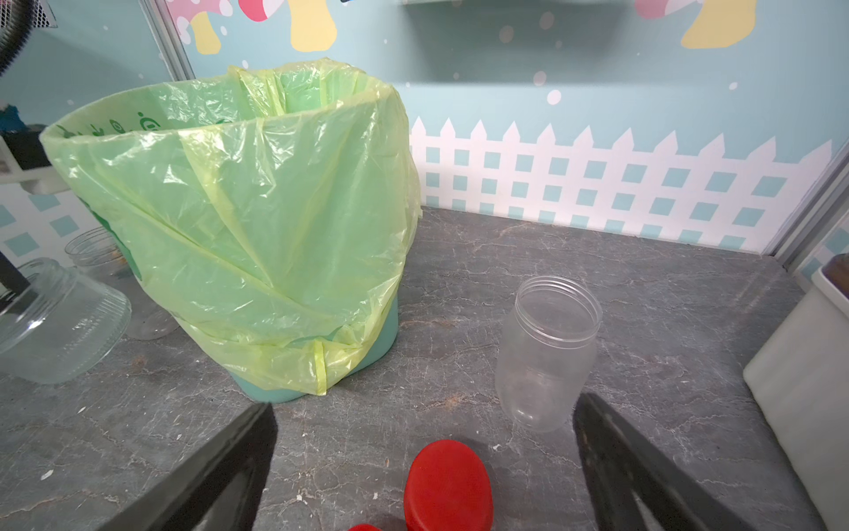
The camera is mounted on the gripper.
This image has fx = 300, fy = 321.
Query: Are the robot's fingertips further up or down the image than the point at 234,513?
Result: up
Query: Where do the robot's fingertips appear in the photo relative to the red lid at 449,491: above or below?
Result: above
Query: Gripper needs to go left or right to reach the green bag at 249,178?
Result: left
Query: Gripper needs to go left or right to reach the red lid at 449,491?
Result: right
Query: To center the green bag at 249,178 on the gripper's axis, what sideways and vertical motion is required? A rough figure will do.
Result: 9cm to the left and 5cm up
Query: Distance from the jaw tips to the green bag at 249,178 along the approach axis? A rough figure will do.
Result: 10cm
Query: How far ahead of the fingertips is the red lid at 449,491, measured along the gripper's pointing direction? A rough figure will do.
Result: 7cm
